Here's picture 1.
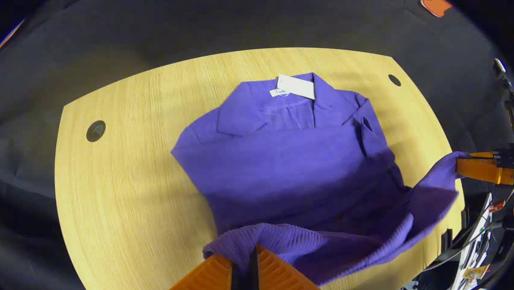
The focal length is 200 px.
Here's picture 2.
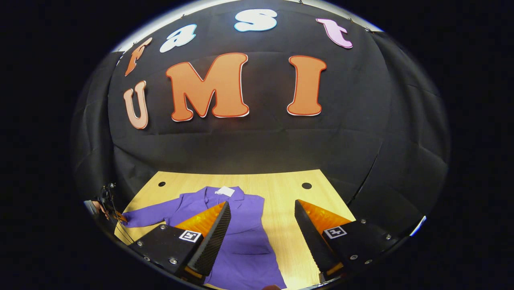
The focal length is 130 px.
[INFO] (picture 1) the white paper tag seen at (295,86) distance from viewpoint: 16.0 in
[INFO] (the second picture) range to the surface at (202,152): 24.9 in
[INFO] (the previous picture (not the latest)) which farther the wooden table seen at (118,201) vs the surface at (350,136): the surface at (350,136)
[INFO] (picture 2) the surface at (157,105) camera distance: 17.6 in
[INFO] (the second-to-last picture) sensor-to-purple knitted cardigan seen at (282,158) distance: 13.1 in
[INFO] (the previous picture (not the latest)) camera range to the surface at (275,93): 15.5 in
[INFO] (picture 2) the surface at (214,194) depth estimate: 22.7 in
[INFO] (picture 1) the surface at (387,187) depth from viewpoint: 12.5 in
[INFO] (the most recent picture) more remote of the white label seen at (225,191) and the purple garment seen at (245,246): the white label
